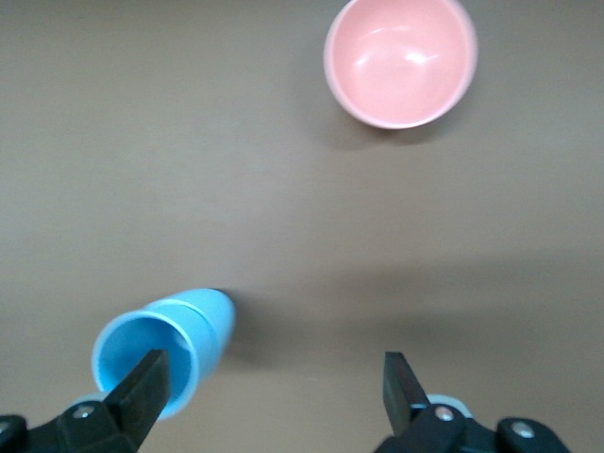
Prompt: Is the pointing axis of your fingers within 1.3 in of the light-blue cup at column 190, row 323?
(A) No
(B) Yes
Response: (A) No

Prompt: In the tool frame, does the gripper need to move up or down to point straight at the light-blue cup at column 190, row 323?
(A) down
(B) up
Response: (A) down

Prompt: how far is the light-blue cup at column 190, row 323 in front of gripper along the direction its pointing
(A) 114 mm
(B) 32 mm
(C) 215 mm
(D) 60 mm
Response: (A) 114 mm

